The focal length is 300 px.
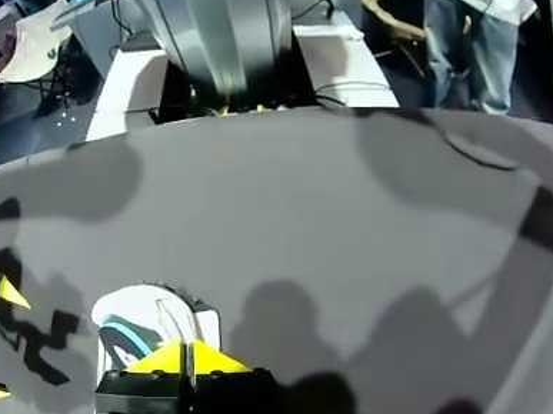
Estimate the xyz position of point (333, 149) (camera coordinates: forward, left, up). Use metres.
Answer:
(0.364, -0.072, 0.070)

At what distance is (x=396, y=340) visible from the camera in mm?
265

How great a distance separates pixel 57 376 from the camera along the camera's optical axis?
243 millimetres

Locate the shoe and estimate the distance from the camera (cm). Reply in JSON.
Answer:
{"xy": [149, 316], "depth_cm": 18.2}

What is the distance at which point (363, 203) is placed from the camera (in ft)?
1.087

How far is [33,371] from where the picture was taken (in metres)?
0.241

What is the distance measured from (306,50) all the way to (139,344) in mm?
840

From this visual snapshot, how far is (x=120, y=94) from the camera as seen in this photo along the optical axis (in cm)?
75.4

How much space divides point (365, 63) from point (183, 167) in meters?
0.646

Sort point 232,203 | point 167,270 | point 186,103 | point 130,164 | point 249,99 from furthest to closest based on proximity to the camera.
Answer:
point 186,103 > point 249,99 > point 130,164 > point 232,203 > point 167,270

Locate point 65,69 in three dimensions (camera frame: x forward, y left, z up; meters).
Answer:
(1.537, 1.358, 1.000)

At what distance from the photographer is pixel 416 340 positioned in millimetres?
264

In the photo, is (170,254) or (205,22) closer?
(170,254)

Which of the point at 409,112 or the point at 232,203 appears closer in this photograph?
the point at 232,203

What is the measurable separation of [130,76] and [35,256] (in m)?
0.685

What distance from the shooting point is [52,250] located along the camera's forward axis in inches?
12.47

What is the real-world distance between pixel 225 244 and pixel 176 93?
661mm

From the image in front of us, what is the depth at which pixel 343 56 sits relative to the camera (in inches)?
30.32
